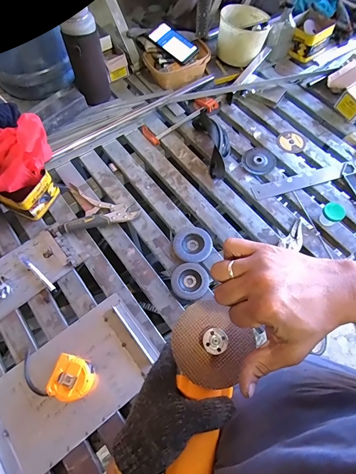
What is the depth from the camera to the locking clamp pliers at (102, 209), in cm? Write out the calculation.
Opposite edges: (55, 232), (140, 211)
Actual size across the line of sight ≈ 22.8 cm
Size in pixels = √((140 − 55)² + (232 − 211)²) = 88 px
Focal length ≈ 290 px
Depth = focal length × actual size ÷ size in pixels = 290 × 22.8 ÷ 88 = 75.1 cm
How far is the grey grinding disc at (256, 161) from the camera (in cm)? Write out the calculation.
Opposite edges: (240, 161), (276, 161)
Actual size across the line of sight ≈ 10.2 cm
Size in pixels = 276 − 240 = 36 px
Depth = focal length × actual size ÷ size in pixels = 290 × 10.2 ÷ 36 = 82.2 cm
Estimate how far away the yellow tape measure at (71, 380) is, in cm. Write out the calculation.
Opposite edges: (81, 357), (61, 402)
Actual size across the line of sight ≈ 9.8 cm
Size in pixels = √((81 − 61)² + (402 − 357)²) = 49 px
Depth = focal length × actual size ÷ size in pixels = 290 × 9.8 ÷ 49 = 58.0 cm
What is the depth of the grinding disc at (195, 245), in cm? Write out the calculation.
Opposite edges: (172, 245), (213, 245)
Actual size across the line of sight ≈ 10.2 cm
Size in pixels = 213 − 172 = 41 px
Depth = focal length × actual size ÷ size in pixels = 290 × 10.2 ÷ 41 = 72.1 cm
